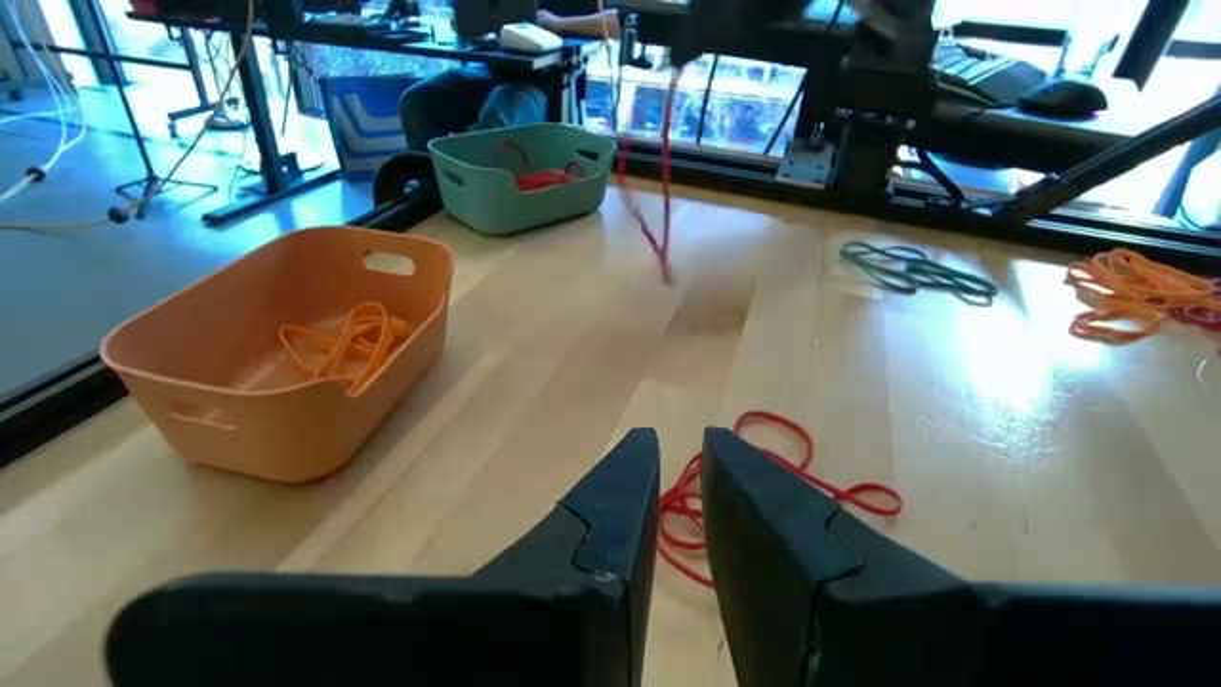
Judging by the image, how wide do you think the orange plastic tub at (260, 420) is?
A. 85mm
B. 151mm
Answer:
B
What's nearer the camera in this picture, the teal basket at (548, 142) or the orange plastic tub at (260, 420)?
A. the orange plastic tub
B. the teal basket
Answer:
A
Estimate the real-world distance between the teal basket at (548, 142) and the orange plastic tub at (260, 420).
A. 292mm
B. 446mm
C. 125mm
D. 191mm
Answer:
B
